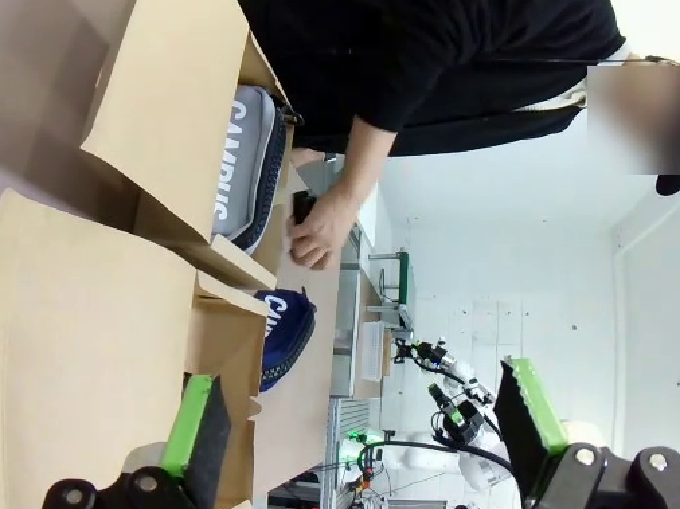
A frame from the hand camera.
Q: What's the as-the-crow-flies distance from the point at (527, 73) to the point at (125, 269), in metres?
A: 0.702
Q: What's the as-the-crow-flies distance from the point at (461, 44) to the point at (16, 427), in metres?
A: 0.681
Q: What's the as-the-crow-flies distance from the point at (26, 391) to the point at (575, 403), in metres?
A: 3.566
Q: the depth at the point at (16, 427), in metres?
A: 0.197
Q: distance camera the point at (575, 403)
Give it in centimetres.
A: 309.3
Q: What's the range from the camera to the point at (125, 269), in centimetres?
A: 29.4
